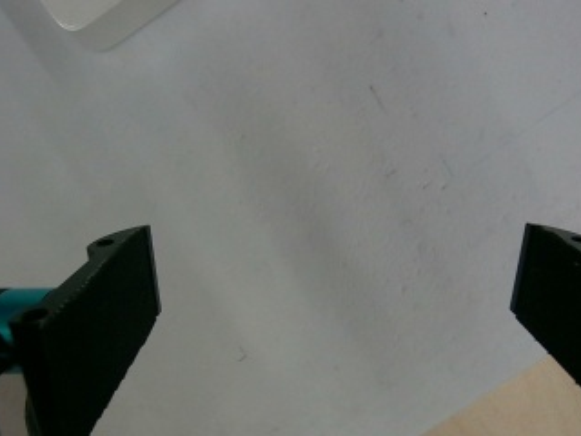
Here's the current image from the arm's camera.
Pixel column 329, row 188 is at a depth of 0.207 m.
The photo places pixel column 189, row 380 at a depth of 0.219 m.
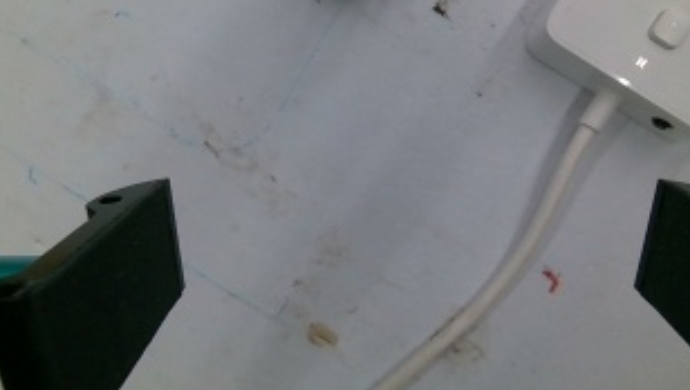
Pixel column 316, row 77 is at a depth of 0.229 m.
The photo places pixel column 576, row 66 at a depth of 0.196 m.
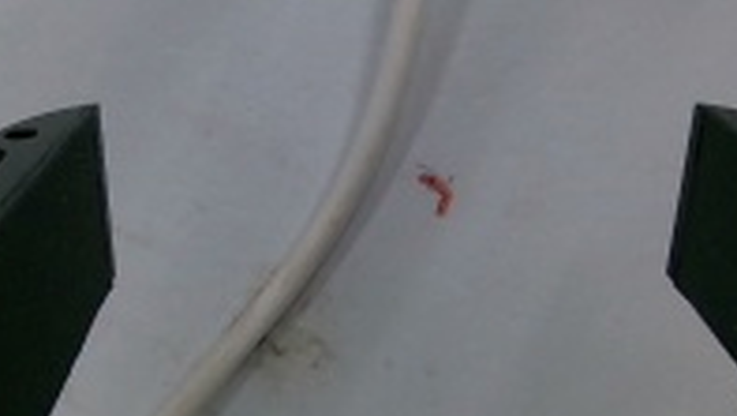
Pixel column 203, row 136 is at a depth of 0.196 m.
The photo places pixel column 712, row 406 at a depth of 0.208 m.
